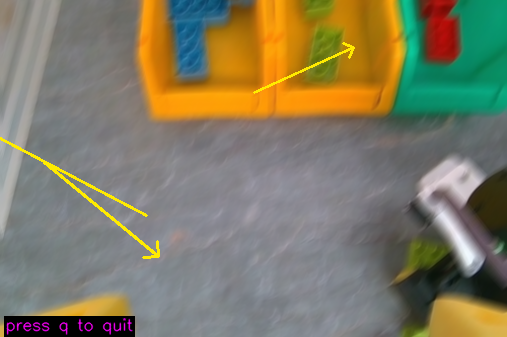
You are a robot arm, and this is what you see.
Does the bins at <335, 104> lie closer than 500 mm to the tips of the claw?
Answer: yes
